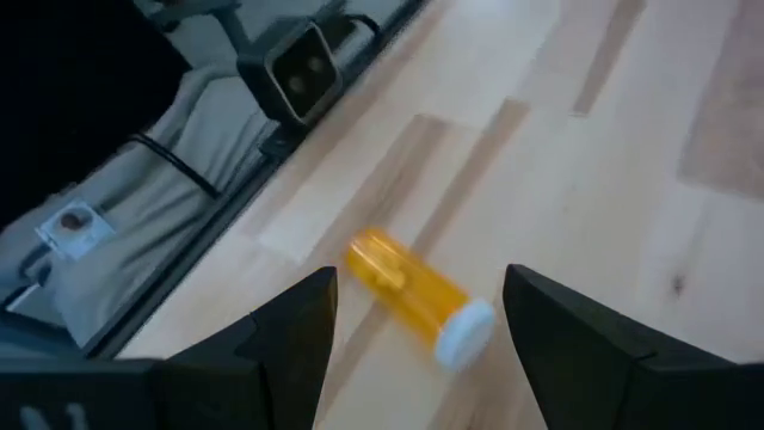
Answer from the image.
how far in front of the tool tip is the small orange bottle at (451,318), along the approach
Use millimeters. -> 15
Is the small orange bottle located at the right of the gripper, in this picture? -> yep
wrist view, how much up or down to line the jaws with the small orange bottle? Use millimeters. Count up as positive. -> -22
